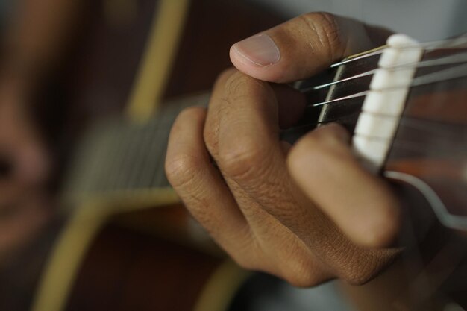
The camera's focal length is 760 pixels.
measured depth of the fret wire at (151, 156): 52.7 cm
